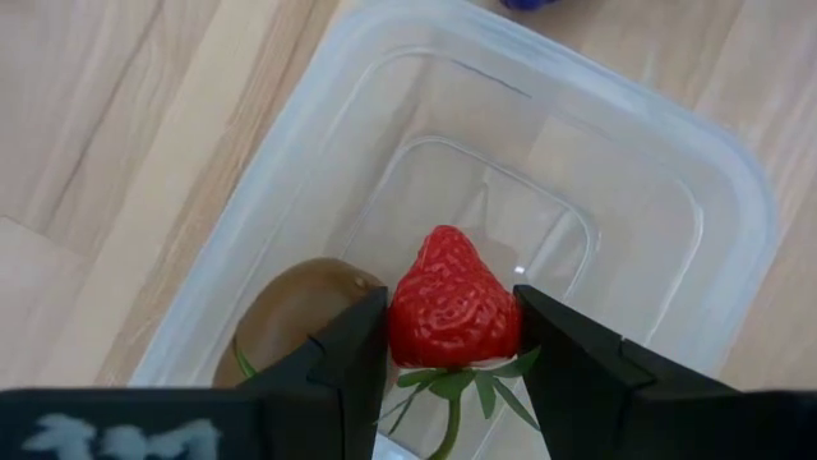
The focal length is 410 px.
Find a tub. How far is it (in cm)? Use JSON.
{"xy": [664, 192], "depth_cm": 14.9}
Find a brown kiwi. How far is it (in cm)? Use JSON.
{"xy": [287, 313], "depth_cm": 11.7}
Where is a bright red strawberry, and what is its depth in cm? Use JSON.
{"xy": [455, 304], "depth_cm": 9.0}
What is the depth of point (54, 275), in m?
0.167
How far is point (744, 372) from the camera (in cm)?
14.3
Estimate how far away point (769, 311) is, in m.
0.143
